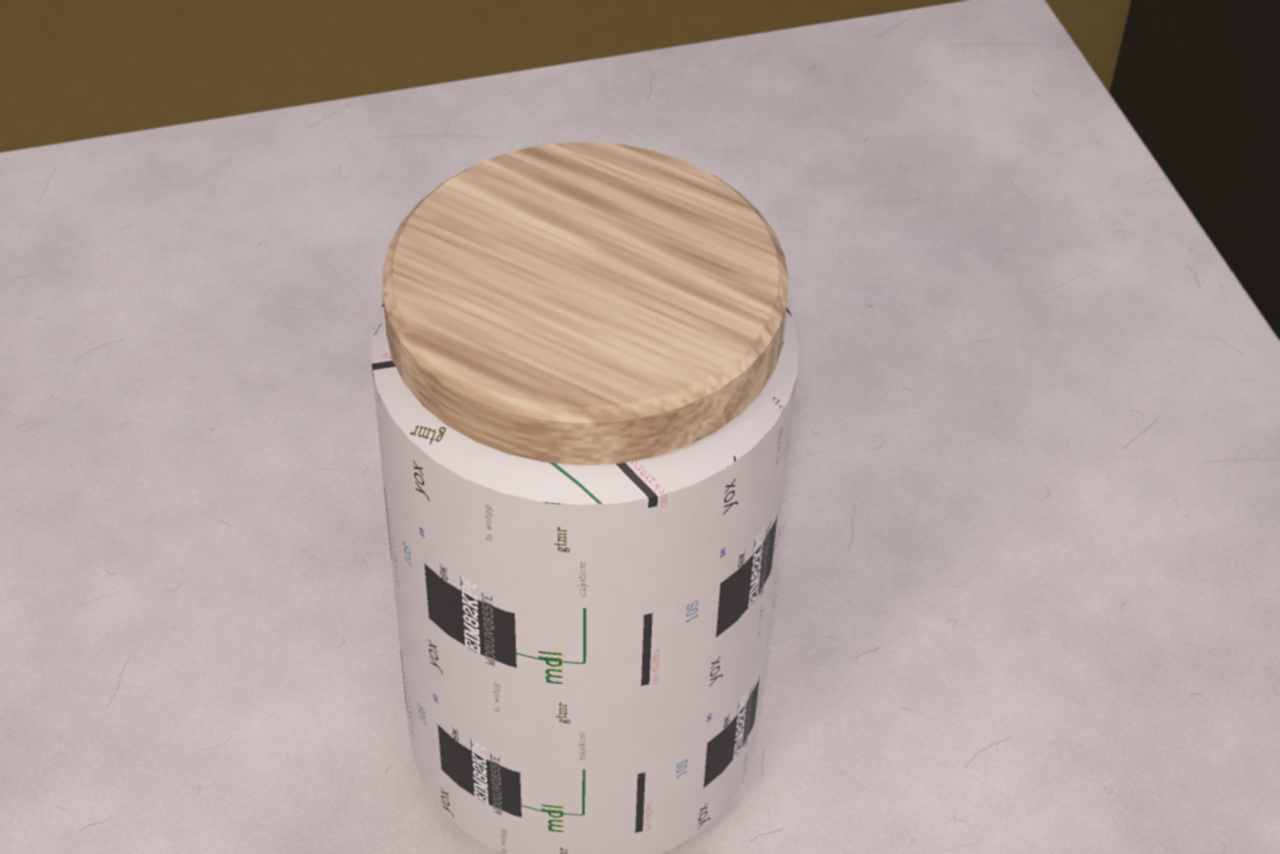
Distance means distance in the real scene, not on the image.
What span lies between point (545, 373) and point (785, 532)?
18.5cm

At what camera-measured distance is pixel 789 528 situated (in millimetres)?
544

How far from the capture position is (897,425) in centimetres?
57.0

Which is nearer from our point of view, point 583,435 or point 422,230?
point 583,435

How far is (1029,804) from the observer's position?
0.489 m

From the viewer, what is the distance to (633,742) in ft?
1.424

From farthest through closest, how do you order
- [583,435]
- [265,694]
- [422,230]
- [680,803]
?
1. [265,694]
2. [680,803]
3. [422,230]
4. [583,435]

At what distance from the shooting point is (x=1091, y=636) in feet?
1.715

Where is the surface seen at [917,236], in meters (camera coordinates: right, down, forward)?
(0.082, -0.056, 0.622)

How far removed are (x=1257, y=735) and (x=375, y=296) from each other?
0.876 feet

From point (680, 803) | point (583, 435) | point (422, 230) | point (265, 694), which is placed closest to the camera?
point (583, 435)

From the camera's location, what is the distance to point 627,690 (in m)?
0.420

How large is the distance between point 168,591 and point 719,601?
0.175m

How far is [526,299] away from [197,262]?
25.0cm

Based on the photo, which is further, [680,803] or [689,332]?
[680,803]

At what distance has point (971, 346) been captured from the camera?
1.939 ft

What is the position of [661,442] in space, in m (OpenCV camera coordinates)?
(0.004, 0.003, 0.373)

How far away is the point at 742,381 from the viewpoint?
0.376 meters

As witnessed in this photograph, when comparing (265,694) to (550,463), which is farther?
(265,694)

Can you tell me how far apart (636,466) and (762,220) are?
0.187 feet

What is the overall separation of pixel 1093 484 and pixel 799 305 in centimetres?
10.0

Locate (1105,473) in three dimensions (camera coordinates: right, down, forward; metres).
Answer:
(0.124, 0.012, 0.560)

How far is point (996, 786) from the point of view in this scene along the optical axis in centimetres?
49.2
